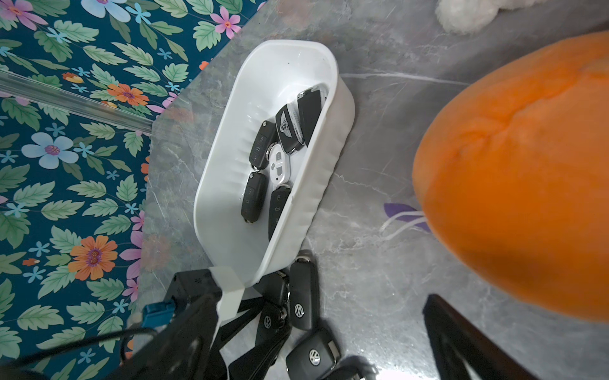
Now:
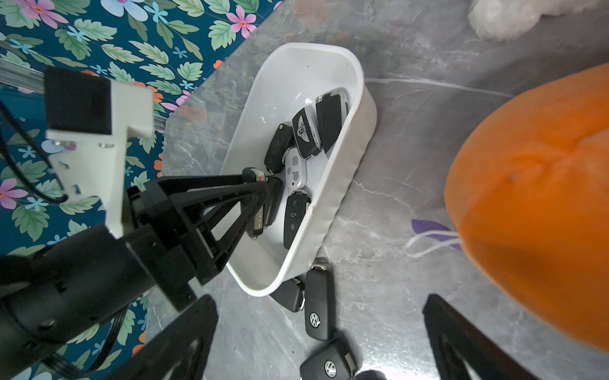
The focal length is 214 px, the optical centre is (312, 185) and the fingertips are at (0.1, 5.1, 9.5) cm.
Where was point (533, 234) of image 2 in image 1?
[480, 203]
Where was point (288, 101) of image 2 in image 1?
[271, 98]
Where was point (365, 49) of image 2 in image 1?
[344, 46]
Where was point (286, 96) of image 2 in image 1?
[268, 93]
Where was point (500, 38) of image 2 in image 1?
[464, 31]
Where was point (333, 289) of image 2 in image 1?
[317, 279]
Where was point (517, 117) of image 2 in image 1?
[468, 98]
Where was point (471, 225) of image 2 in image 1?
[431, 201]
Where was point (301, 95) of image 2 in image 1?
[283, 92]
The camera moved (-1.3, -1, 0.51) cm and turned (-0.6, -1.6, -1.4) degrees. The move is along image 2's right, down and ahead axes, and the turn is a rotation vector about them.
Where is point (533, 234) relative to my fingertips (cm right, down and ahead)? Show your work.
Same point in image 1: (480, 203)
Lens distortion: small
Without the rotation = (480, 203) rotated by (0.6, 1.6, 1.4) degrees = (489, 205)
Shift in x = 489 - 533 = -44 px
Pixels from centre = 489 - 312 = 177 px
Depth = (focal length × move right - pixels from centre × move ahead) / shift = (214 × (-1.3) - 177 × 0.51) / (-44) = (-278.2 - 90.27) / (-44) = -368.47 / (-44) = 8.4 cm
Right of the camera = (x - centre x) × depth / focal length = (533 - 312) × 8.4 / 214 = 8.7 cm
Down from the camera = (y - centre y) × depth / focal length = (234 - 185) × 8.4 / 214 = 1.9 cm
Offset = (right, down, depth) - fingertips = (8.7, 1.9, 8.4) - (0.1, 5.1, 9.5) = (8.6, -3.2, -1.1) cm
Between the fingers? no
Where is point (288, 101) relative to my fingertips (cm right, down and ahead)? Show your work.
Same point in image 1: (271, 98)
Lens distortion: small
Without the rotation = (271, 98) rotated by (0.6, 1.6, 1.4) degrees = (279, 95)
Shift in x = 279 - 288 = -9 px, too small to triangulate
Depth ≈ 30.5 cm
Right of the camera ≈ -3.3 cm
Down from the camera ≈ -11.2 cm
Offset = (right, down, depth) - fingertips = (-3.3, -11.2, 30.5) - (0.1, 5.1, 9.5) = (-3.4, -16.3, 21.0) cm
Between the fingers? no
